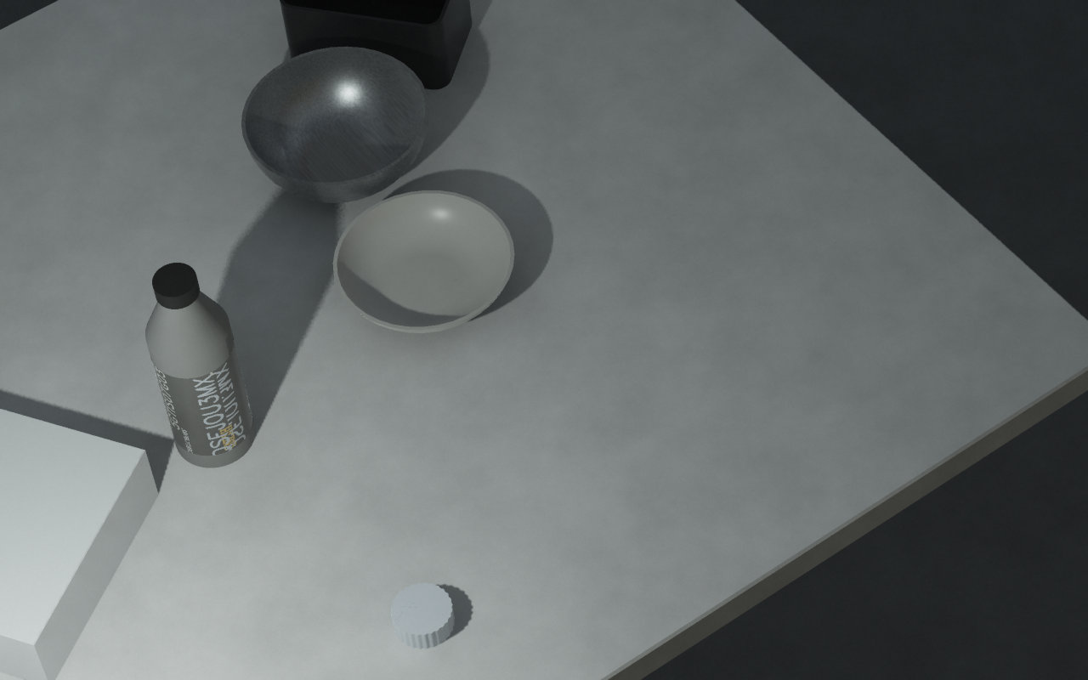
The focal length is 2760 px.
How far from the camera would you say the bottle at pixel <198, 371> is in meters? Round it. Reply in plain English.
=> It's about 1.9 m away.
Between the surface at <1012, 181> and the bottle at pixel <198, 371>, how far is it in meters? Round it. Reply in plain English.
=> Estimated: 1.3 m.
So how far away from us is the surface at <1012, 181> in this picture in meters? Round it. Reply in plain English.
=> Looks like 2.9 m.
